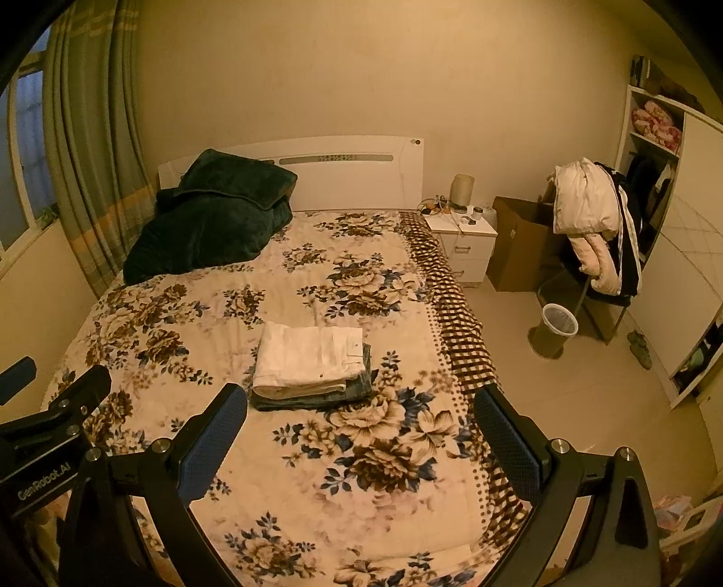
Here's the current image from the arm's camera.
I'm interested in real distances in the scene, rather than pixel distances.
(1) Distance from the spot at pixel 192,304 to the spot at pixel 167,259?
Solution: They're about 0.38 m apart.
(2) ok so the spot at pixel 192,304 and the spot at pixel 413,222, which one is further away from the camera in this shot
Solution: The spot at pixel 413,222 lies farther out.
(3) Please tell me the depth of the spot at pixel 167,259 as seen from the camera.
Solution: Looks like 1.13 m.
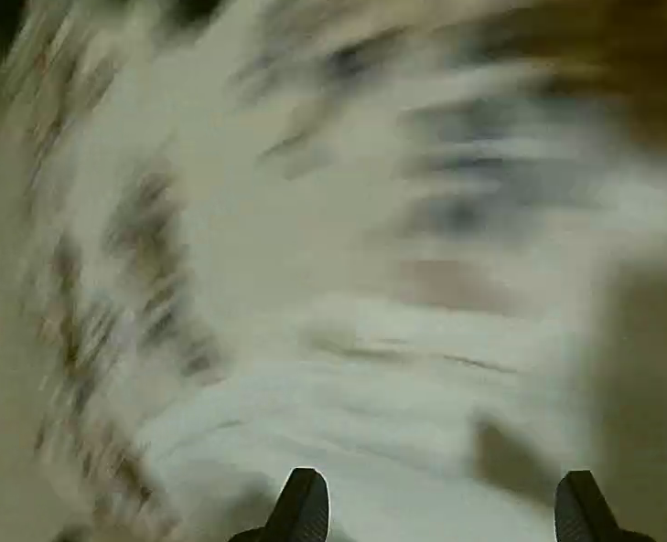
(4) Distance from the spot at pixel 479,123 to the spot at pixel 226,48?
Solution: They're about 0.15 m apart.
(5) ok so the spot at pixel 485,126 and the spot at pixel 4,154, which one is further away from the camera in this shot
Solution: The spot at pixel 4,154 lies farther out.
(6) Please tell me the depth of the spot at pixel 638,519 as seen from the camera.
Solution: Looks like 0.13 m.
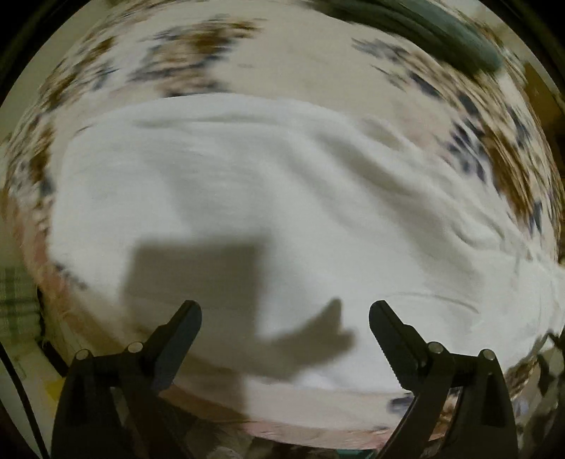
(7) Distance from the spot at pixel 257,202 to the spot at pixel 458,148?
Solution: They're about 0.24 m apart.
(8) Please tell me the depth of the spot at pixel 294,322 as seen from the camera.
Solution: Looks like 0.17 m.
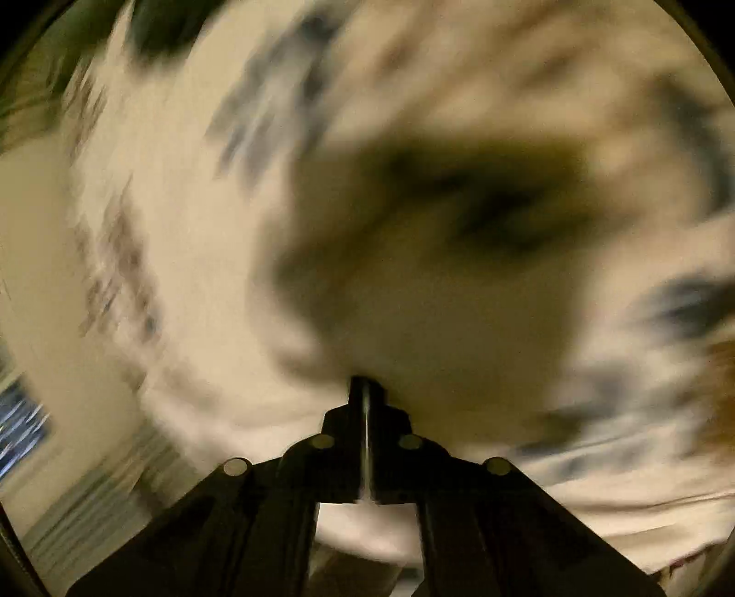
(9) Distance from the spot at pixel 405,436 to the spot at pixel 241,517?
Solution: They're about 0.05 m apart.
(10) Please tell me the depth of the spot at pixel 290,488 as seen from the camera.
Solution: Looks like 0.06 m.
